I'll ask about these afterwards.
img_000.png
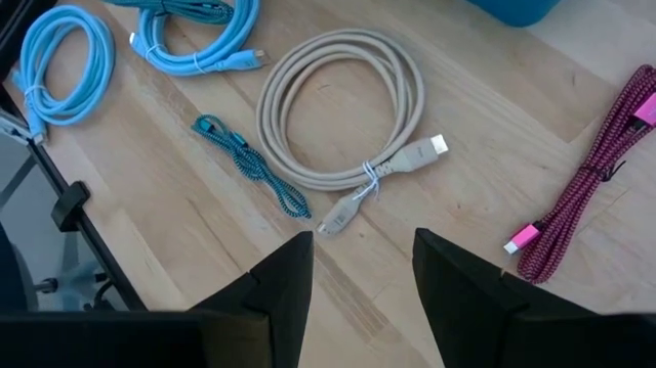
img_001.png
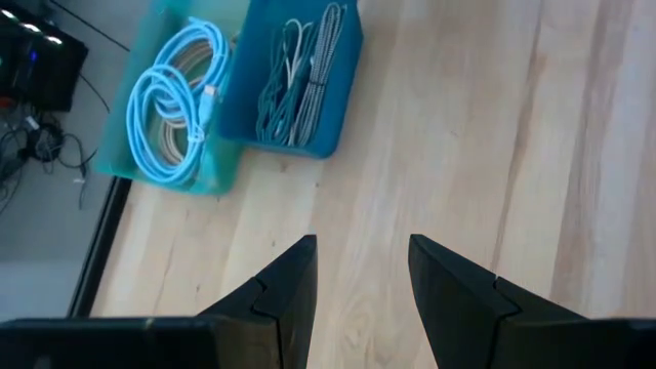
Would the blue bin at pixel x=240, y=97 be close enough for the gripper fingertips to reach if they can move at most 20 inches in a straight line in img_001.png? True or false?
True.
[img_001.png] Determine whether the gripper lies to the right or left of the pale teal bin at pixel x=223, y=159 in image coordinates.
Right.
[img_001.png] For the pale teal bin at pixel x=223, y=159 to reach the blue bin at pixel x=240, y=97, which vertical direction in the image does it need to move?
Up.
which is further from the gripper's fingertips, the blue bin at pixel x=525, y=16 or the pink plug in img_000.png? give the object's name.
The blue bin.
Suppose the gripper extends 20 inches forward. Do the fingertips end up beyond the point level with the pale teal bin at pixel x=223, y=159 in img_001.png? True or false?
True.
